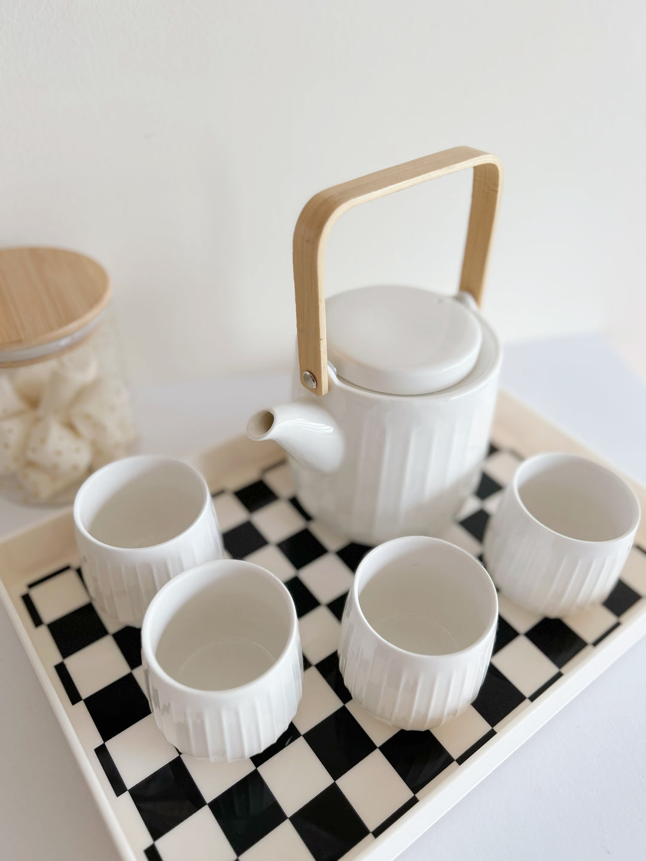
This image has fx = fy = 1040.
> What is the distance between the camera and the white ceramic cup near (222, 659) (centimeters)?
52.0 centimeters
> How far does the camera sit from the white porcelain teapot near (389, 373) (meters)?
0.521 meters
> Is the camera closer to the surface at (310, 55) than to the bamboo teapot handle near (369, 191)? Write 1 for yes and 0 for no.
0
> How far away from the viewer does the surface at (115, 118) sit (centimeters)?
58.5 centimeters
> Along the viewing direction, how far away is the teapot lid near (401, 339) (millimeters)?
540 millimeters
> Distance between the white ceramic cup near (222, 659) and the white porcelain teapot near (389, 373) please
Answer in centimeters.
16.5 centimeters
